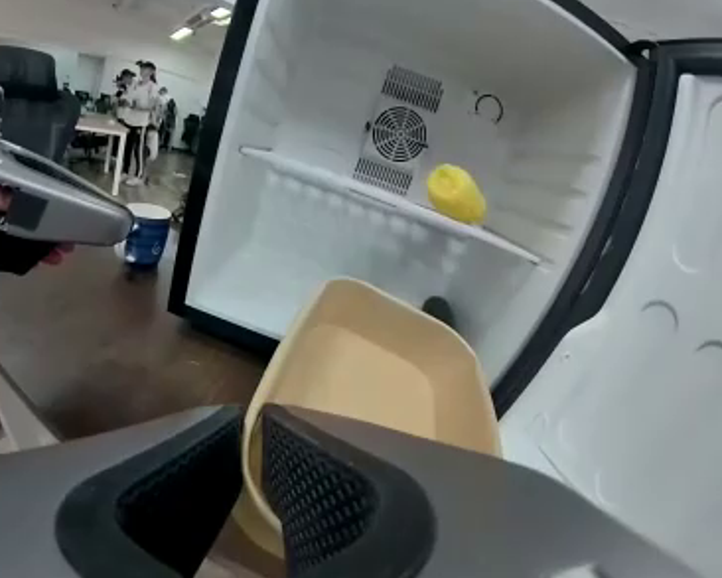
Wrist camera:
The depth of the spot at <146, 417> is 20.9 centimeters.
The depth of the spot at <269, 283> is 40.5 centimeters.
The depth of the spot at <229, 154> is 24.6 centimeters.
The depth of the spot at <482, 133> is 45.4 centimeters.
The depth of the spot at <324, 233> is 49.4 centimeters.
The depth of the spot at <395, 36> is 37.2 centimeters.
